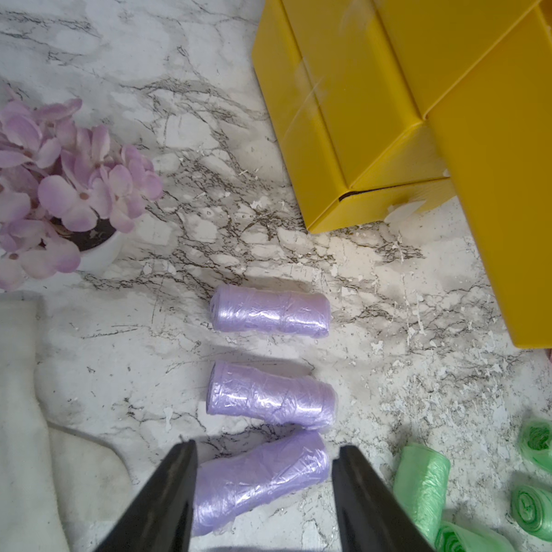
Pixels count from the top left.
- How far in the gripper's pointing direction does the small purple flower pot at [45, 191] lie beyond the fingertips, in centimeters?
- 8.8 cm more.
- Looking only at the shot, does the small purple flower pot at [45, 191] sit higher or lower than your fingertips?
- The small purple flower pot at [45, 191] is higher in the shot.
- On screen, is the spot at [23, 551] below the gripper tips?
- Yes.
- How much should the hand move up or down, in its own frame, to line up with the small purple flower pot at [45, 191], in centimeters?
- It's 5.7 cm up in the gripper's frame.
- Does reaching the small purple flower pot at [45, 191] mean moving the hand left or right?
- Looks like left.
